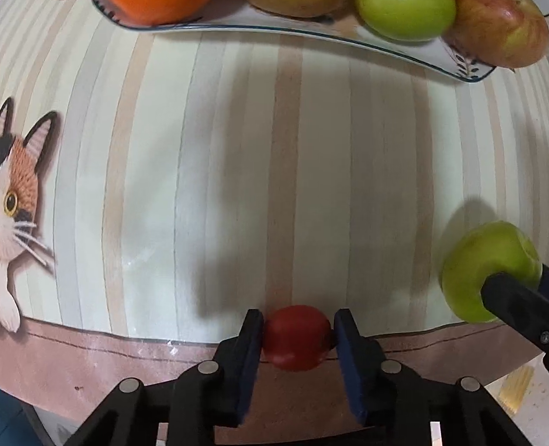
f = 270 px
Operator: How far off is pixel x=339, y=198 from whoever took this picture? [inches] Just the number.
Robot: 5.1
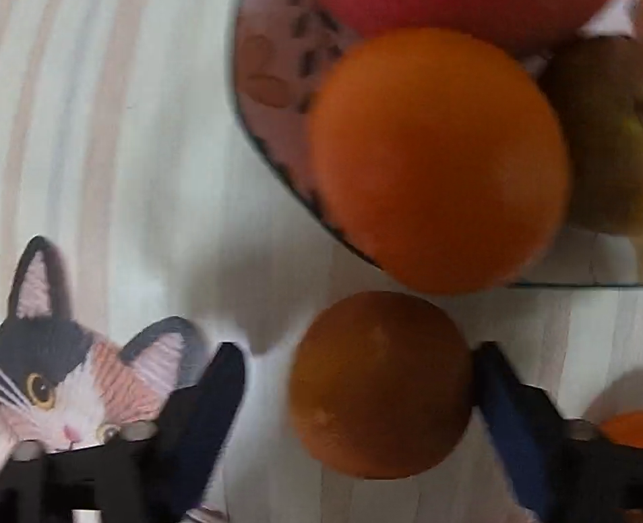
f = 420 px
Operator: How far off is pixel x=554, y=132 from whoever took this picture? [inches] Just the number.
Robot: 2.7
